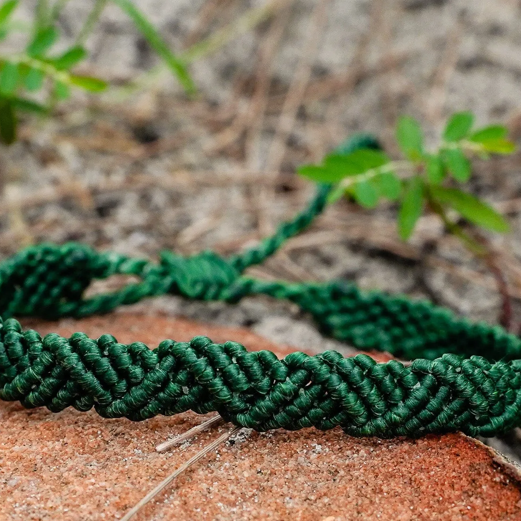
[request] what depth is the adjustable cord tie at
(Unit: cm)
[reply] 17 cm
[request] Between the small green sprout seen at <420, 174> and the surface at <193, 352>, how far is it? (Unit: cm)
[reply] 6 cm
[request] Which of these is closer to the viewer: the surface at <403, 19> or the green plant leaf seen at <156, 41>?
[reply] the green plant leaf seen at <156, 41>
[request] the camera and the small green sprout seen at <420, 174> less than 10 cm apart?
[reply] no
